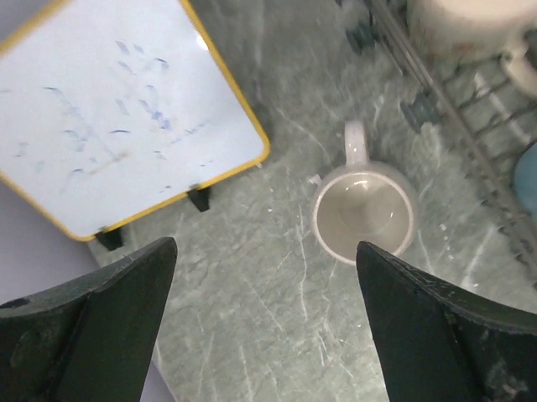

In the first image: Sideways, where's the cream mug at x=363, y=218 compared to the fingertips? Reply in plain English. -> Measured left/right from the fingertips, the cream mug at x=363, y=218 sits 98 mm to the right.
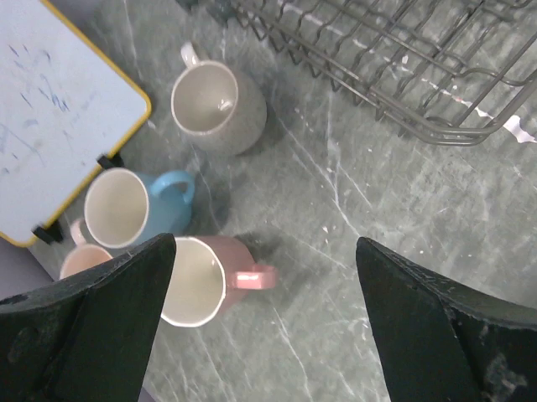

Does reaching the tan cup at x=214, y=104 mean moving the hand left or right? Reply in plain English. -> Relative to the end effector, the tan cup at x=214, y=104 falls on the left.
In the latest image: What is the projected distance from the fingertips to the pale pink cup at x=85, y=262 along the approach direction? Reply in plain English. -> The forward distance from the fingertips along the approach axis to the pale pink cup at x=85, y=262 is 109 mm.
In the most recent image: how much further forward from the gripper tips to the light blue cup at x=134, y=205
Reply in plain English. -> The forward offset of the light blue cup at x=134, y=205 from the gripper's fingertips along the gripper's pointing direction is 172 mm.
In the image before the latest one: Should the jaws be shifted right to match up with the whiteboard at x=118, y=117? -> Nope.
